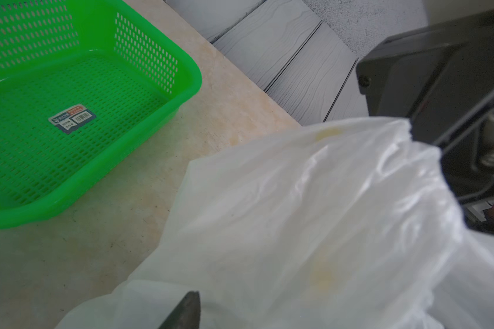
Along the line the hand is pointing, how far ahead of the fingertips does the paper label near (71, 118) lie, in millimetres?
271 millimetres
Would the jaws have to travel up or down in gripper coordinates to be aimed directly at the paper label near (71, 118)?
Up
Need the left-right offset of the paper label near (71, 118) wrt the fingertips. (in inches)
Left 11.5 inches
